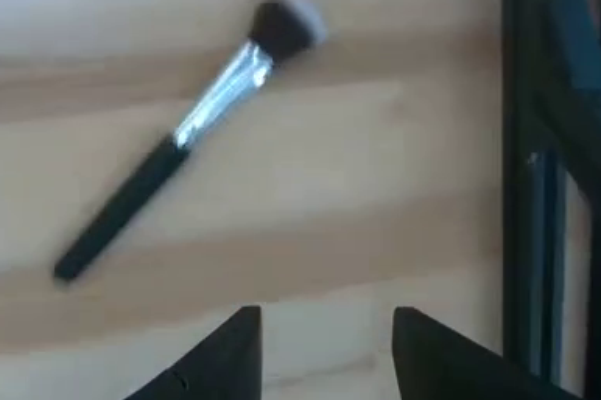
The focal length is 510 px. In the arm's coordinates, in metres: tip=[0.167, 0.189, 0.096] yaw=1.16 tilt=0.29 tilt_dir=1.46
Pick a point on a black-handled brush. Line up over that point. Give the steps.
Black-handled brush: at (287, 33)
Where the gripper would land: (234, 210)
Offset right in the picture ≈ 0.022 m
Offset up in the picture ≈ 0.070 m
Picture right, in the arm's axes = (cos(yaw), sin(yaw)) = (cos(1.16), sin(1.16)) = (0.399, 0.917)
Picture up, in the arm's axes = (-sin(yaw), cos(yaw)) = (-0.917, 0.399)
Move = offset right × picture right + offset up × picture up = 0.022 × (0.399, 0.917) + 0.070 × (-0.917, 0.399) = (-0.055, 0.048) m
New position = tip + move = (0.167, 0.189) + (-0.055, 0.048) = (0.112, 0.237) m
Length of the move = √((-0.055)² + 0.048²) = 0.073 m
Lined up before the move (within 0.02 m)? 0.073 ≥ 0.02, so no
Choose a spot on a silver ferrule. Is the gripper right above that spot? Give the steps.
Silver ferrule: at (245, 72)
Where the gripper would land: (234, 210)
Offset right in the picture ≈ 0.006 m
Offset up in the picture ≈ 0.055 m
Picture right, in the arm's axes = (cos(yaw), sin(yaw)) = (cos(1.16), sin(1.16)) = (0.399, 0.917)
Picture up, in the arm's axes = (-sin(yaw), cos(yaw)) = (-0.917, 0.399)
Move = offset right × picture right + offset up × picture up = 0.006 × (0.399, 0.917) + 0.055 × (-0.917, 0.399) = (-0.048, 0.027) m
New position = tip + move = (0.167, 0.189) + (-0.048, 0.027) = (0.119, 0.216) m
Length of the move = √((-0.048)² + 0.027²) = 0.055 m
Lined up (within 0.02 m)? 0.055 ≥ 0.02, so no
